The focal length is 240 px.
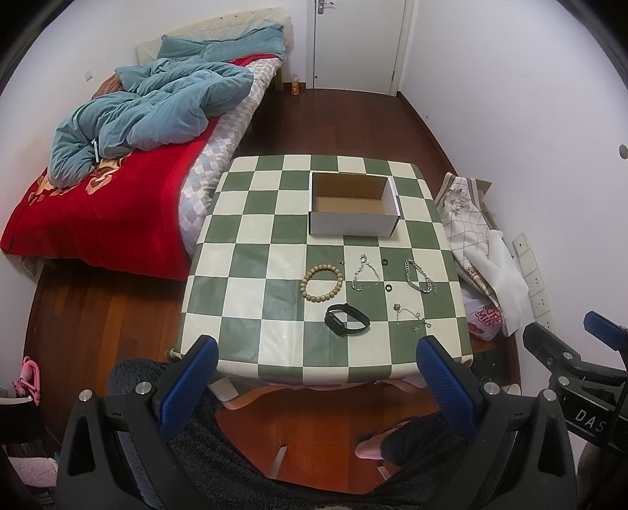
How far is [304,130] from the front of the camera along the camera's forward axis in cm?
149.8

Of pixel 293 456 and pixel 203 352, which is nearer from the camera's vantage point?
pixel 203 352

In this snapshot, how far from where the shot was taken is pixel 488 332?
0.737m

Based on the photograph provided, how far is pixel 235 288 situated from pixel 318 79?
238.1cm

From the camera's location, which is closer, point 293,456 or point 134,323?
point 293,456

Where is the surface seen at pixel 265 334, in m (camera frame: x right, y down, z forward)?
(-0.087, 0.117, 0.398)

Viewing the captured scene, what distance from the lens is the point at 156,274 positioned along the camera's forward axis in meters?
0.683

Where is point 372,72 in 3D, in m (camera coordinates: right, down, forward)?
(0.556, -1.915, 1.754)

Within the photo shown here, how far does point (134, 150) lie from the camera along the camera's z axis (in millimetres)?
621

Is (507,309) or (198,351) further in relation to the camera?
(507,309)

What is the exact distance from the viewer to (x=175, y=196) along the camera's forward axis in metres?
0.513

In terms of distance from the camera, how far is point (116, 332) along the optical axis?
0.774 meters

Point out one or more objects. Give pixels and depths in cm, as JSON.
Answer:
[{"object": "checkered table", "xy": [243, 251], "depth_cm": 47.8}, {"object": "open cardboard box", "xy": [353, 226], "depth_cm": 48.5}]

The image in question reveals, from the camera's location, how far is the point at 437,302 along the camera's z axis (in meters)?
0.436

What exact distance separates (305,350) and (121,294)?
3.359ft

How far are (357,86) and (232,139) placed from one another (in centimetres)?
196.4

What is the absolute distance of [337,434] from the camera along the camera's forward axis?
663 mm

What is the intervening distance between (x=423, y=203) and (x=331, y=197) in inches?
9.56
